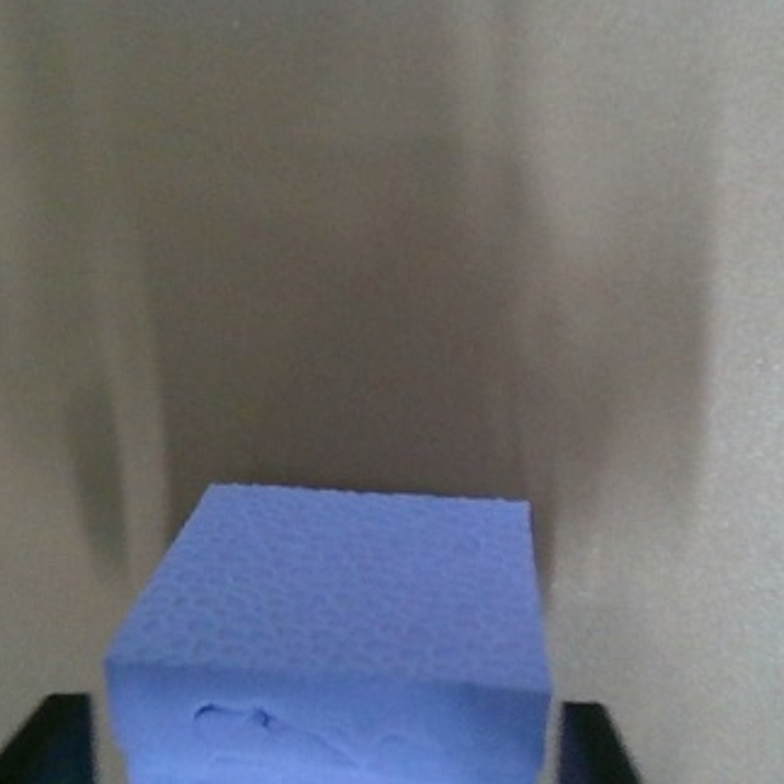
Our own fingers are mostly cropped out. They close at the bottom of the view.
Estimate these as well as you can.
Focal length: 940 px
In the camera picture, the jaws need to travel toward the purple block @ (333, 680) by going up.
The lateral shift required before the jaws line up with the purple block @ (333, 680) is 0.4 cm to the right.
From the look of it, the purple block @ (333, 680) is 11.8 cm from the camera.
